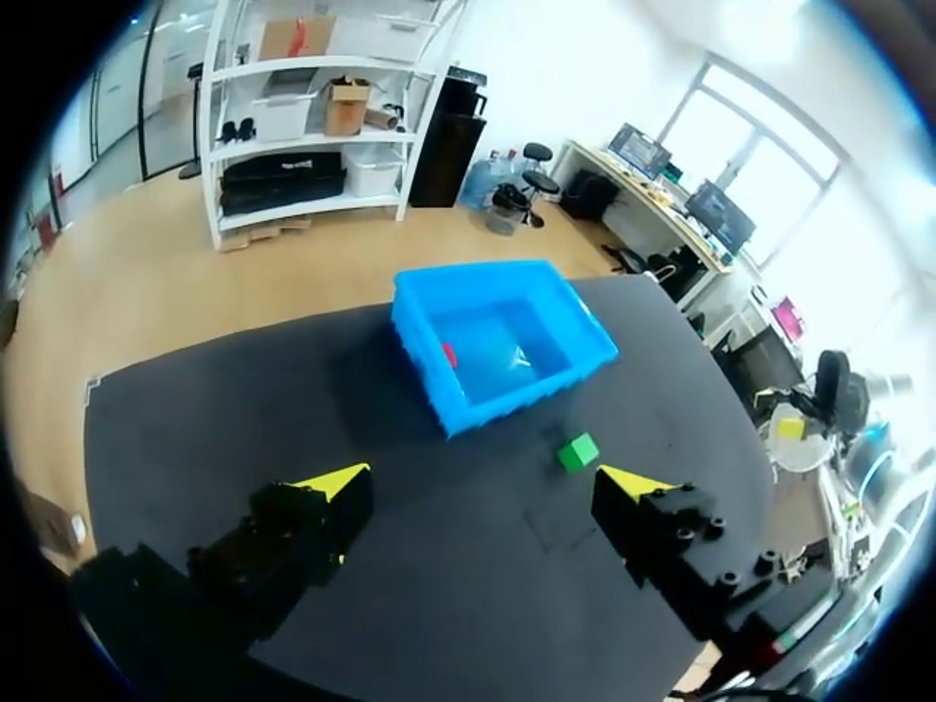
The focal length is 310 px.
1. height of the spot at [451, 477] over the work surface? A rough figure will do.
About 0 mm.
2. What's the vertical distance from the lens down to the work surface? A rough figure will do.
About 279 mm.
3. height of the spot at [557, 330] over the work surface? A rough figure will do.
About 17 mm.
